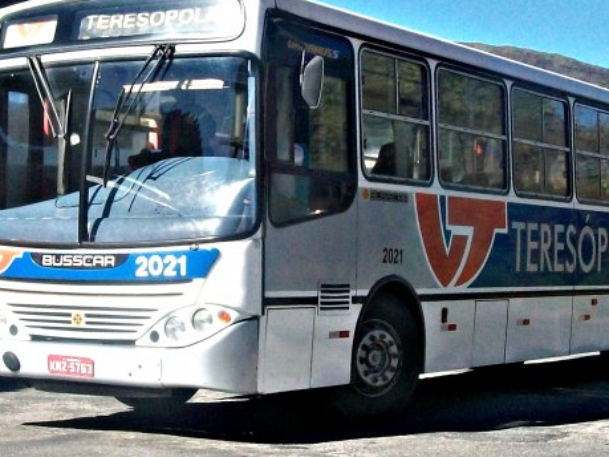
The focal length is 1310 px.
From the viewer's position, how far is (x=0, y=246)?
9455 mm

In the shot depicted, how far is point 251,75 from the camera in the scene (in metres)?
8.81

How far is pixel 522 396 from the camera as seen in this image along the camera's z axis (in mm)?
12520

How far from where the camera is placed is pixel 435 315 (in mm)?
10741

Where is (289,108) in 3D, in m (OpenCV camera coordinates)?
(-0.10, -0.84, 9.11)

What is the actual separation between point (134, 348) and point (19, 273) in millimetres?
1146

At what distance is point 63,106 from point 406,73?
9.43 feet

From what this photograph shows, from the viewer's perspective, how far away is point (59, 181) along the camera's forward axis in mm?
9285

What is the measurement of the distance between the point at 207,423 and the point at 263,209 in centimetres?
225

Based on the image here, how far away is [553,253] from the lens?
12.8 metres

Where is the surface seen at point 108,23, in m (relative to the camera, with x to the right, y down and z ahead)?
(-1.41, -1.47, 9.39)

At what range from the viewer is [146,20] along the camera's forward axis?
924 centimetres

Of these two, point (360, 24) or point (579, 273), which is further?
point (579, 273)

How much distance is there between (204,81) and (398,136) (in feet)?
6.76

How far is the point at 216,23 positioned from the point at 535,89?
4731 mm

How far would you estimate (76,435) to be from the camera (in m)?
9.25

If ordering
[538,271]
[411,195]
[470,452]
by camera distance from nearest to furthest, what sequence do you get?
[470,452]
[411,195]
[538,271]

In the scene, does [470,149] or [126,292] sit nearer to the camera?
[126,292]

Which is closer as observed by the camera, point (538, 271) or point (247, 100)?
point (247, 100)

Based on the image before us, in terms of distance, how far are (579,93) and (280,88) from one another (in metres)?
5.61

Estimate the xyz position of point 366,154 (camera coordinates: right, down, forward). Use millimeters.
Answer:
(475, -562, 9943)

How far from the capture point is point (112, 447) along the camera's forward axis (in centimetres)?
865

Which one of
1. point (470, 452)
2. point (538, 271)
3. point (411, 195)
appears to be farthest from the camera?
point (538, 271)
